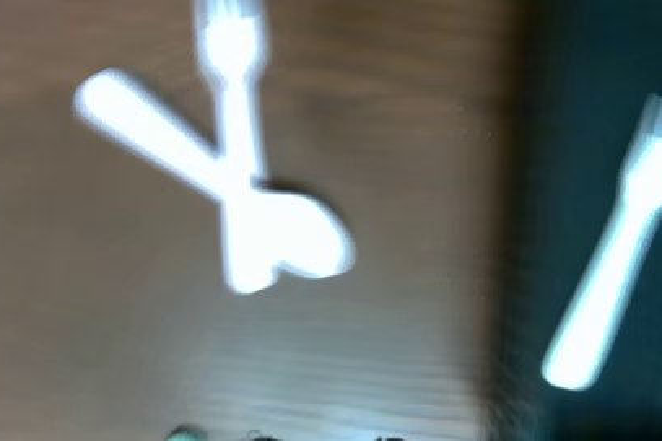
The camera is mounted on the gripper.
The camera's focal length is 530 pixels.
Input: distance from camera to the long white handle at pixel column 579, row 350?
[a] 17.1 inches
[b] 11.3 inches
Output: [b] 11.3 inches
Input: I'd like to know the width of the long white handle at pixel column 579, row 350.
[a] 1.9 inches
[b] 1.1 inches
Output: [b] 1.1 inches
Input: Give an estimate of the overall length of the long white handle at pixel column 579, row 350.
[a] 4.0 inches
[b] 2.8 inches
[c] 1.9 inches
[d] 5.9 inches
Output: [a] 4.0 inches
